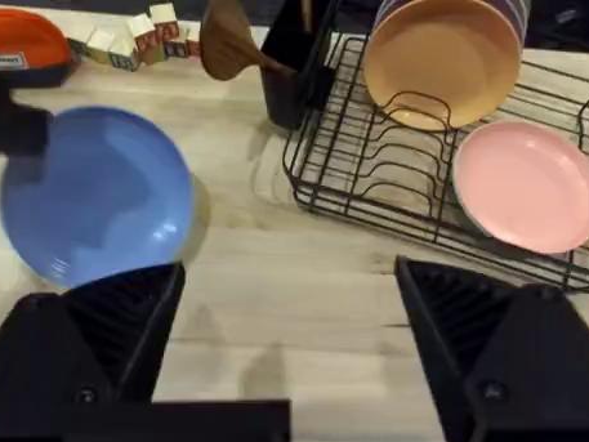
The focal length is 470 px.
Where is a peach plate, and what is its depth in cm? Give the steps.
Location: (440, 58)
Edge pixels: (362, 65), (520, 65)
Size in the image = 520 − 362 = 158 px
True size ≈ 17.8 cm
Depth = focal length × true size / size in the image = 470 × 17.8 / 158 = 52.9 cm
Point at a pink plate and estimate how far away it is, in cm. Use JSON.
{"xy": [529, 187], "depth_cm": 57.5}
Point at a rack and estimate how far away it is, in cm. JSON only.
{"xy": [441, 193], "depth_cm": 59.4}
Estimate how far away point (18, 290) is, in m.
0.518
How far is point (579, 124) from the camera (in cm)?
64.6
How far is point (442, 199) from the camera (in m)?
0.586
